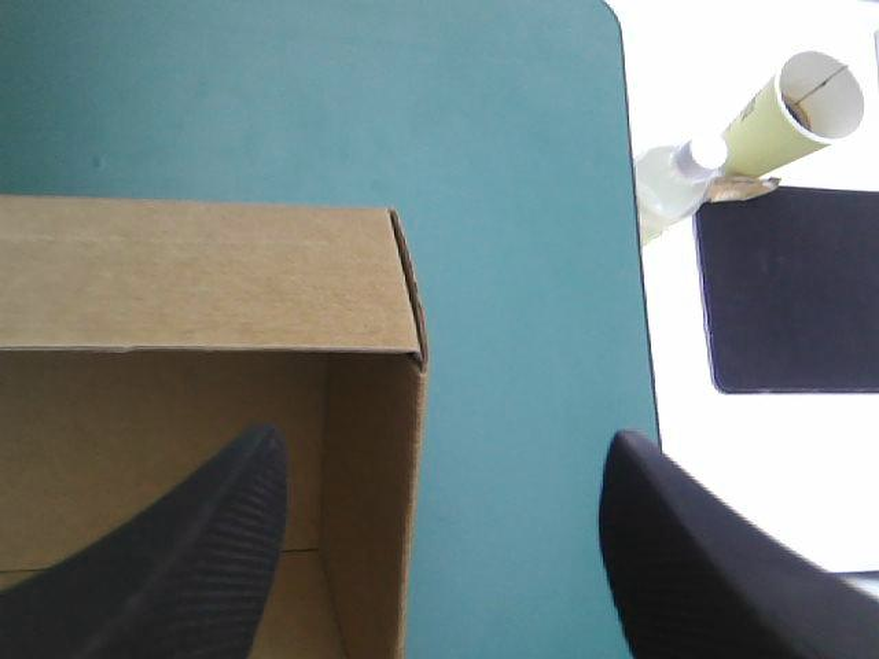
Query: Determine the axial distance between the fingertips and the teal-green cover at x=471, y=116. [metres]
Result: ~0.331 metres
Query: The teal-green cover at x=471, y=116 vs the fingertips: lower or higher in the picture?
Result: higher
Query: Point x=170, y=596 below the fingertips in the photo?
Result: yes
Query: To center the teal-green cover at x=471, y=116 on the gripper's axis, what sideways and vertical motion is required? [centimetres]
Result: right 1.8 centimetres and up 3.0 centimetres
